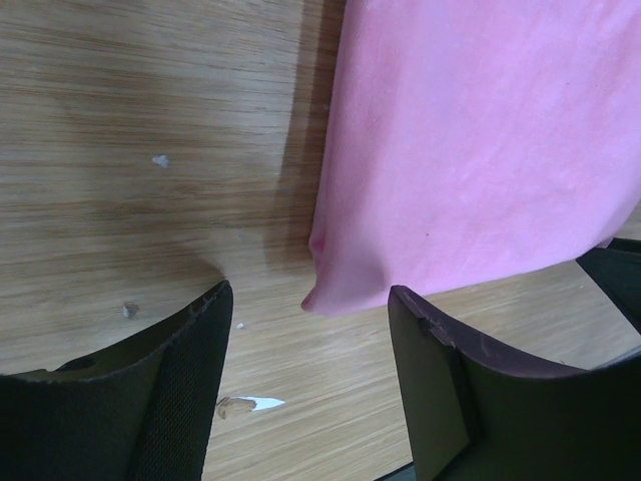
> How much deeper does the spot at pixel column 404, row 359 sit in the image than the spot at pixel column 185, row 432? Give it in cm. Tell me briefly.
3.0 centimeters behind.
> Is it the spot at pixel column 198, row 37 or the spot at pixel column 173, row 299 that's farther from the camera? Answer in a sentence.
The farther one is the spot at pixel column 173, row 299.
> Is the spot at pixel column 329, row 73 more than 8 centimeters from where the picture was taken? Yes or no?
Yes.
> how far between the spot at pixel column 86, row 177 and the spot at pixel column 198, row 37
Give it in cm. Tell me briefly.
approx 5.0 centimeters
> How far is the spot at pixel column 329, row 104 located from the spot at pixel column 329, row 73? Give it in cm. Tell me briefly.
1.0 centimeters or so.
